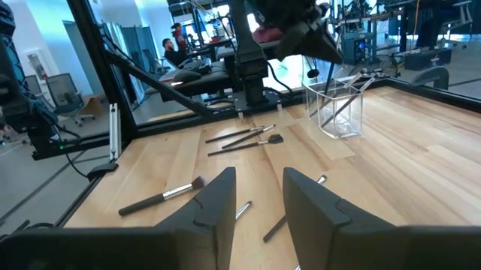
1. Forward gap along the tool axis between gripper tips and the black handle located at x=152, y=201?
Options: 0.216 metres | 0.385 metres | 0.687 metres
0.216 metres
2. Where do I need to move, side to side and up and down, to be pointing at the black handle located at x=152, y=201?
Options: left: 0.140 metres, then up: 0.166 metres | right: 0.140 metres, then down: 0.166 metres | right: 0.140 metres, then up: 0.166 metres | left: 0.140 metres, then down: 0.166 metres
left: 0.140 metres, then down: 0.166 metres
